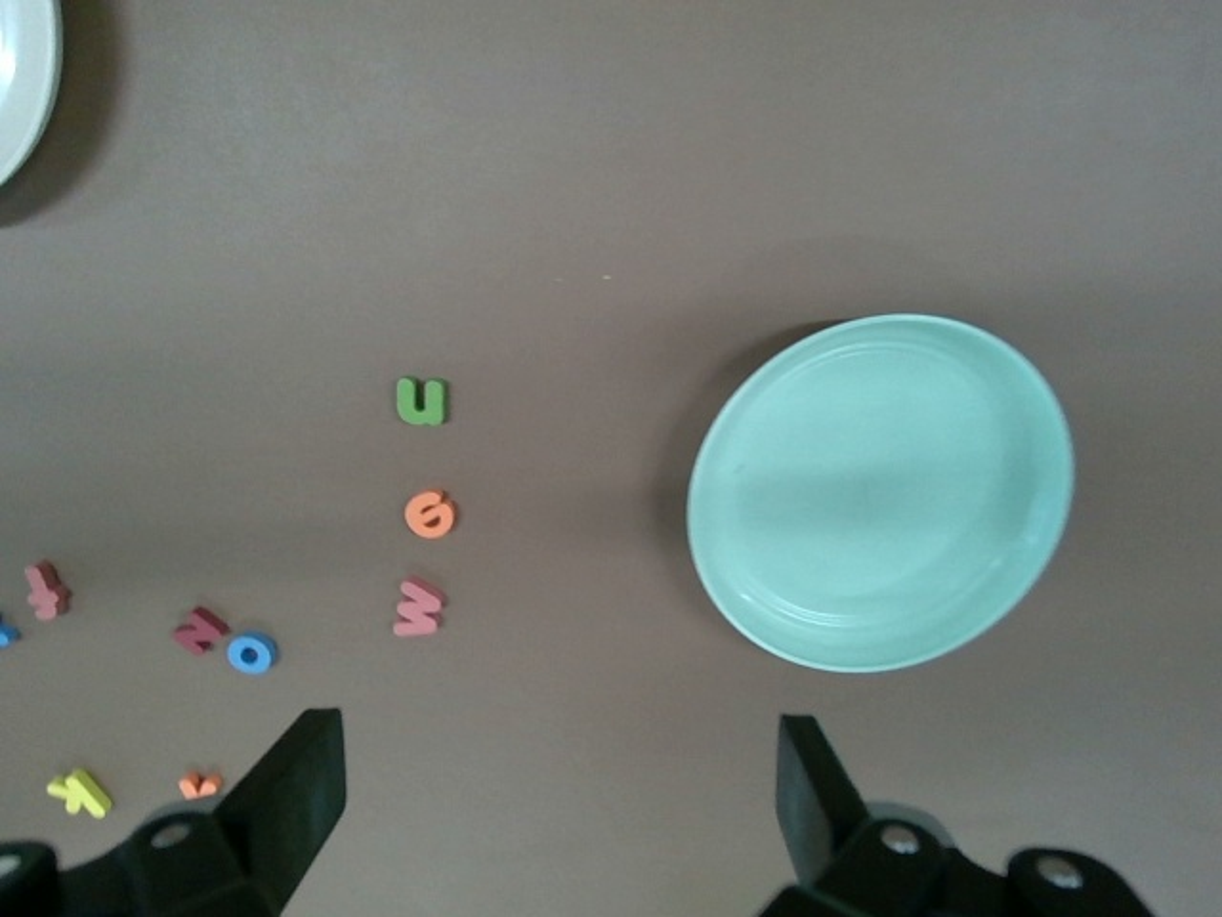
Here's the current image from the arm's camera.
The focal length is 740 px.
Quick check: width of the blue plate at (881, 495) (m)? A rough figure will do. -> 0.20 m
What is the distance between the camera and the blue plate at (881, 495) (m)? A rough figure will do. -> 0.40 m
What's the distance between the blue plate at (881, 495) and the cream-white plate at (41, 37) (m)? A rough figure will do. -> 0.45 m
